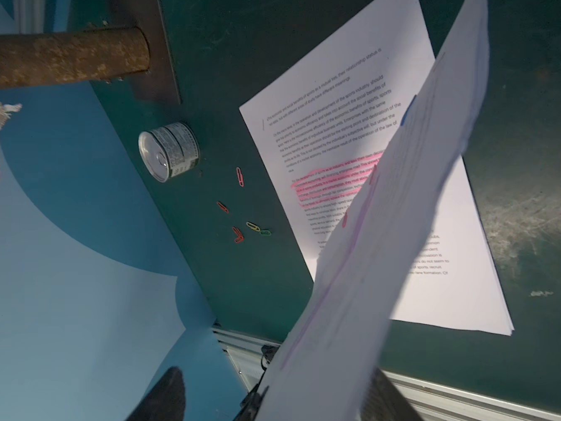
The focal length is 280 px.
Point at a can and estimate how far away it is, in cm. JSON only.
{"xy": [168, 150], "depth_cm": 41.9}
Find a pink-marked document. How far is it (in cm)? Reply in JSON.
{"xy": [342, 121], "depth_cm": 28.2}
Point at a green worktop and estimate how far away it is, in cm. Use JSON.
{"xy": [559, 121], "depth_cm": 18.6}
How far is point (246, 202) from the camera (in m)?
0.438
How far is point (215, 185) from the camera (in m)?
0.471
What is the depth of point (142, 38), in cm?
41.9
